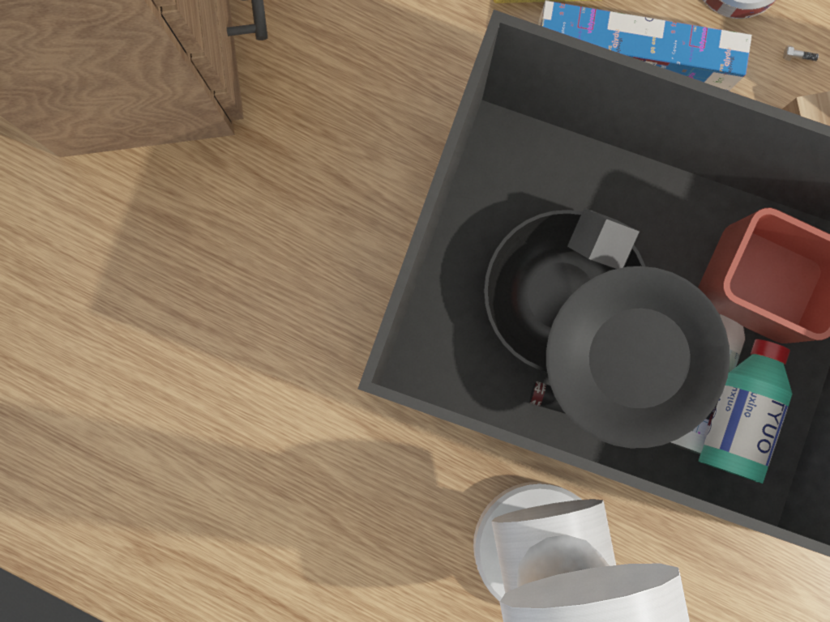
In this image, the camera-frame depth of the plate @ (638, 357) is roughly 94cm.
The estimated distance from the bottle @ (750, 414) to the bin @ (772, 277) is 13cm.
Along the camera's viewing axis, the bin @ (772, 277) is 99cm out.
